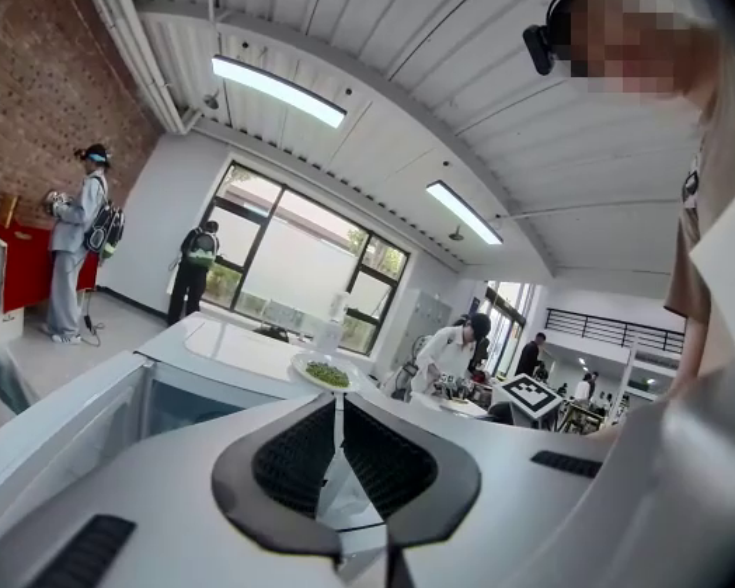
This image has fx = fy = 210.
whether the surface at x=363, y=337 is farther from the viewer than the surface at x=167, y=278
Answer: yes
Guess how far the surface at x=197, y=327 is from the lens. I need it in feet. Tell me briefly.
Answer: The camera sees the surface at x=197, y=327 at a depth of 1.1 ft.
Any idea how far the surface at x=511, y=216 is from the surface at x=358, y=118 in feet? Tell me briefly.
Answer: The real-world distance between the surface at x=511, y=216 and the surface at x=358, y=118 is approximately 6.2 ft.
